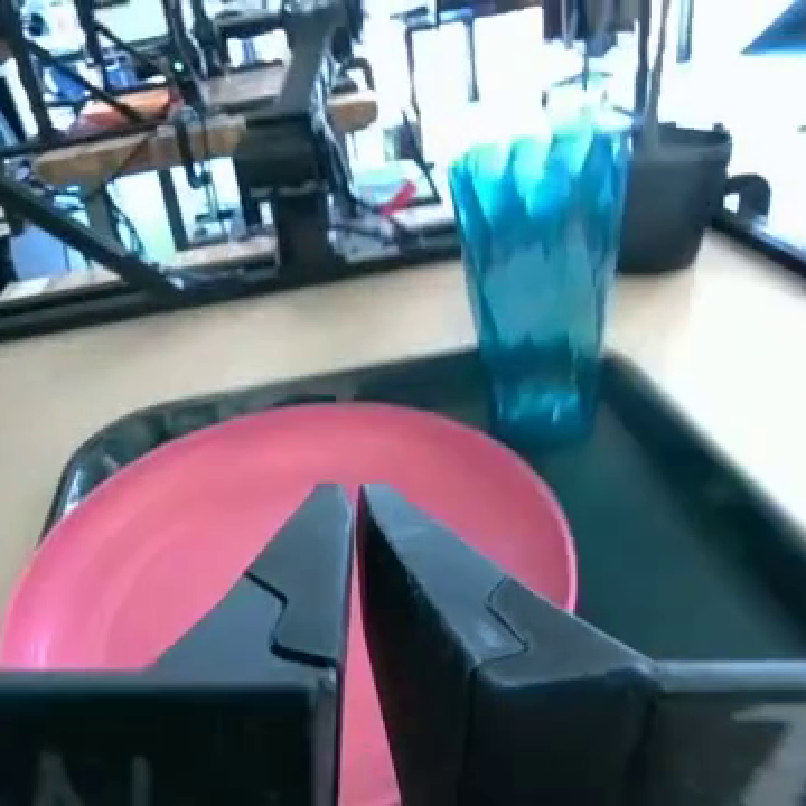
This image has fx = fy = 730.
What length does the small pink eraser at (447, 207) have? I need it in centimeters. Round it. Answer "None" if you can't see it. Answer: None
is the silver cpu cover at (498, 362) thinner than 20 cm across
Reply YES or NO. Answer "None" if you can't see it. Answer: None
Find the plate. Give the pixel, then the depth in centimeters. Answer "None" if you can't see it. Answer: (189, 558), 38 cm
